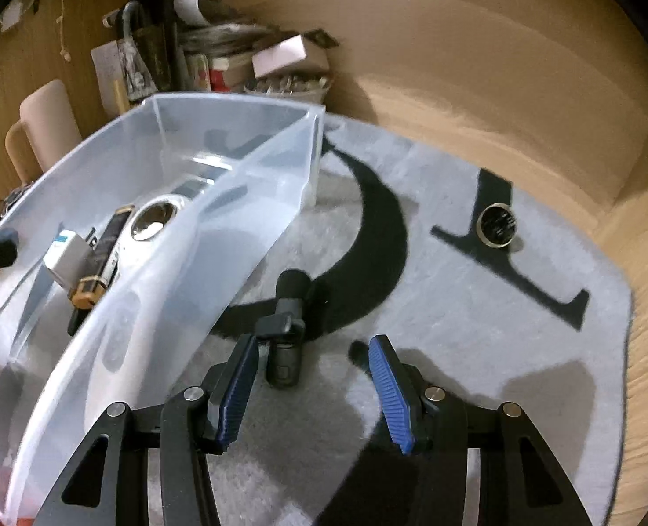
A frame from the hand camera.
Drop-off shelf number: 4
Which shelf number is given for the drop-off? Shelf 4
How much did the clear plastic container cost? I can't tell the container's price from a photo.
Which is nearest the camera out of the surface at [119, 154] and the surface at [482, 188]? The surface at [119, 154].
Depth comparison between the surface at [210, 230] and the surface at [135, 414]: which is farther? The surface at [210, 230].
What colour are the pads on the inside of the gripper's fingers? Blue
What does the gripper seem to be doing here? Picking up a small black gadget
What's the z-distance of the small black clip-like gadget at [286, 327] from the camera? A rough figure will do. 12 centimeters.
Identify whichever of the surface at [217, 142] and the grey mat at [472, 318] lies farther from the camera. The surface at [217, 142].
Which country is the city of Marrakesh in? Marrakesh is in Morocco.
